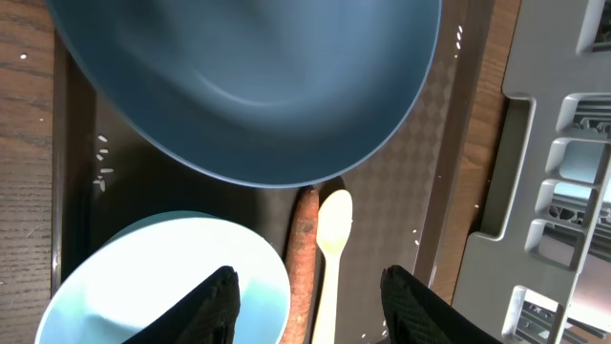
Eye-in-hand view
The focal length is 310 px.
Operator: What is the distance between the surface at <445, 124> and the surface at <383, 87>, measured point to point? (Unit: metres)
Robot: 0.113 metres
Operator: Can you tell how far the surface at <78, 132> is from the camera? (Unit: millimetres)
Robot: 157 millimetres
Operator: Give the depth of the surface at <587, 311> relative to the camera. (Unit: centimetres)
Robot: 28.2 centimetres
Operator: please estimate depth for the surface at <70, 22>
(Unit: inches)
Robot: 4.5 inches
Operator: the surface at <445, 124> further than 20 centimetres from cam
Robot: yes
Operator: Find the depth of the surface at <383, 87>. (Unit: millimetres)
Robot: 208 millimetres
